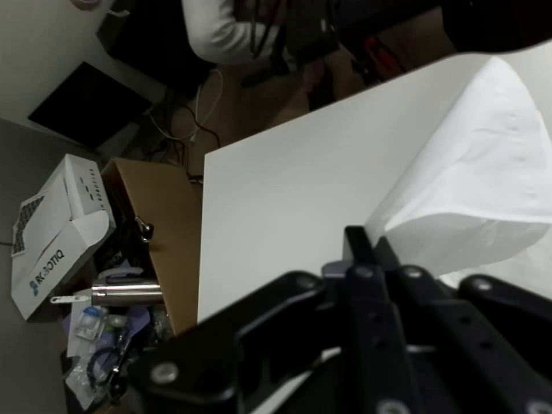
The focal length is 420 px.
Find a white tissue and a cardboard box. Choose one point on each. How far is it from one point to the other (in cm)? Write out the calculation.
White tissue: at (469, 207), depth: about 16.2 cm
Cardboard box: at (65, 223), depth: about 131.5 cm
Difference in the image plane: about 76.6 cm
Depth difference = 131.5 - 16.2 = 115.3 cm
Total distance = sqrt(difference in the image plane^2 + depth difference^2) = sqrt(76.6^2 + 115.3^2) = 138.4 cm
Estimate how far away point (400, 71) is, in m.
0.758
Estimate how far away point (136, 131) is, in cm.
236.6
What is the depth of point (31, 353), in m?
1.335
